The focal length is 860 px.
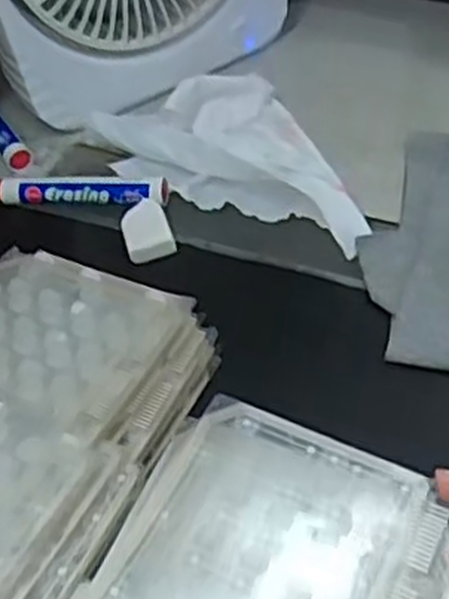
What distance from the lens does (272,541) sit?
12.72 inches

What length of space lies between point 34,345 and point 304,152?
0.669 ft

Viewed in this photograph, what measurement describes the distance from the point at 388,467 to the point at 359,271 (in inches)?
5.34

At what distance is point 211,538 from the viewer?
32.6cm

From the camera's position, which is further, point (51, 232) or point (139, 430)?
point (51, 232)

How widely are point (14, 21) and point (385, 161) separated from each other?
0.768ft

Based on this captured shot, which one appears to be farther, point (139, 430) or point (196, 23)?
point (196, 23)

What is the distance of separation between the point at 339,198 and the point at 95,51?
0.609 ft

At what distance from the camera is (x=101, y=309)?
1.307 ft

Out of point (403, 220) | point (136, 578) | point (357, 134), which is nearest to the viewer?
point (136, 578)

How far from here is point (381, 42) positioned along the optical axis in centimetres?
60.0

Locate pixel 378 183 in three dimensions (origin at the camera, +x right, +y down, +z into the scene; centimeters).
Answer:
(8.8, -6.6, 48.9)

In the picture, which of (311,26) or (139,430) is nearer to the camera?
(139,430)

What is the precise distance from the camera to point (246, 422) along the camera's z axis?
1.157ft

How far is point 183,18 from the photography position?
54.7 cm

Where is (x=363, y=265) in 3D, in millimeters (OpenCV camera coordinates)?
(71, -18, 441)

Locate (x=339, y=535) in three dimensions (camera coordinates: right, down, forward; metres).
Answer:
(0.041, 0.085, 0.318)

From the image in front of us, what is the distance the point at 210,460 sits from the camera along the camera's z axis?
0.34 metres

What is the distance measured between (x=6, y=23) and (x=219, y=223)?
0.572ft

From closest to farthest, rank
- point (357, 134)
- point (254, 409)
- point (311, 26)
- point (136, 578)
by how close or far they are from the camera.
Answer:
point (136, 578), point (254, 409), point (357, 134), point (311, 26)

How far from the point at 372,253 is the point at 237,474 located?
155mm

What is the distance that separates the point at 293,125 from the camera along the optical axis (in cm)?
51.8

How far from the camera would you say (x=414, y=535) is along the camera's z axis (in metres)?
0.31
